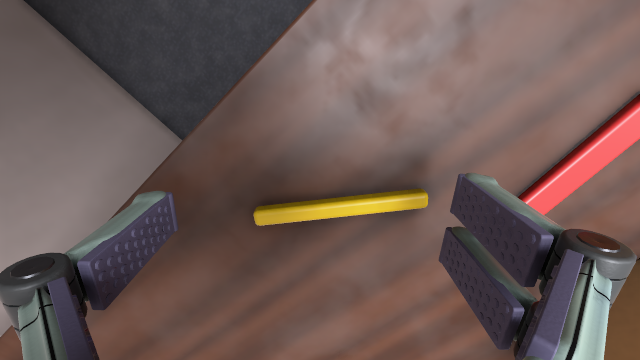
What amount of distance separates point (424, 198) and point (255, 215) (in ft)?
0.313

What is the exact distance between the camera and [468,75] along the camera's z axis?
0.481ft

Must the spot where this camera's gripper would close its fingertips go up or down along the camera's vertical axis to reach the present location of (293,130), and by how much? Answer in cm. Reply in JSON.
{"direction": "up", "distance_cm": 4.2}

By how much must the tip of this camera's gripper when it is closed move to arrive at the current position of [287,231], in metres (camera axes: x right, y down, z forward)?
(-0.017, 0.017, 0.051)

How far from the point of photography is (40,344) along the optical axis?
6.1 centimetres

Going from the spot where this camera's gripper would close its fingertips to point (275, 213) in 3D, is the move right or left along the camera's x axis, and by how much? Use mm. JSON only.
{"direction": "left", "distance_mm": 22}

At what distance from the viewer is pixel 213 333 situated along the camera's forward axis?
0.697ft

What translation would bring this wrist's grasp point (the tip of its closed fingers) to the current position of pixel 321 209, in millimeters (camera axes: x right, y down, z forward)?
(4, 1, 34)

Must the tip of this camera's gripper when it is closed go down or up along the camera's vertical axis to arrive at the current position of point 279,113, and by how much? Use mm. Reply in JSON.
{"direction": "up", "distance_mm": 50}

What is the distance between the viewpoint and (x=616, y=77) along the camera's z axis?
147 millimetres

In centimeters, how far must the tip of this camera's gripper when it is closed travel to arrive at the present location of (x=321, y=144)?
4.6

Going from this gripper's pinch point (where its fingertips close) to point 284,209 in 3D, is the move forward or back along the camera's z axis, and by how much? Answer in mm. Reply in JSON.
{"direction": "forward", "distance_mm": 35}

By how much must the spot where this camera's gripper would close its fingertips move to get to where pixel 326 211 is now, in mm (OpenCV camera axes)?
(7, 2, 34)

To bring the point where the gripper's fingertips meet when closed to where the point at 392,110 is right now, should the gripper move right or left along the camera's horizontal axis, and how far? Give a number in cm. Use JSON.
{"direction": "right", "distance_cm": 4.1}

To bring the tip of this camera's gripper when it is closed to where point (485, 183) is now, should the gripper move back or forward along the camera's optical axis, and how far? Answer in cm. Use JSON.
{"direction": "back", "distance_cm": 2.0}

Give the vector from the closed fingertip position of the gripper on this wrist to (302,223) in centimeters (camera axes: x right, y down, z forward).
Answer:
(-0.8, 1.1, 4.9)

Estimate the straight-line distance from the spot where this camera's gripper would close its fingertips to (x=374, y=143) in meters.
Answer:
0.057

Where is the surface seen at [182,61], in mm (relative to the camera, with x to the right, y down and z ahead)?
(-409, -352, 863)
